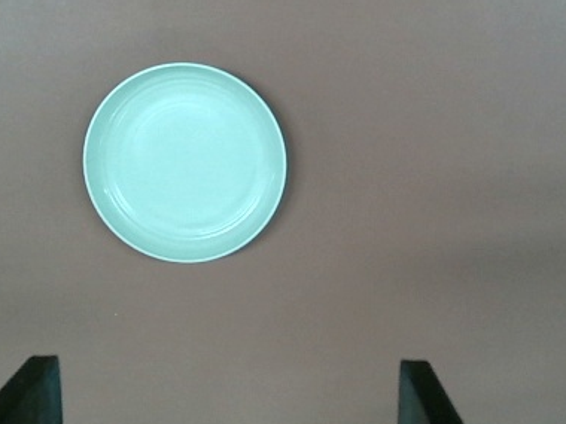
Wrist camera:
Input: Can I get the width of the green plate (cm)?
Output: About 19.7cm.
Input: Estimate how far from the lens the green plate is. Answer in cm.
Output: About 57.9cm.
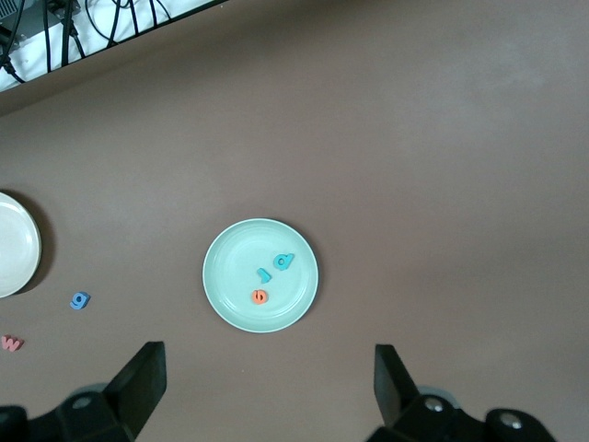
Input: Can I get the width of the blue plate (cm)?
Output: About 19.8cm.
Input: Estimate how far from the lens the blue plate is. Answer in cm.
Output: About 62.4cm.
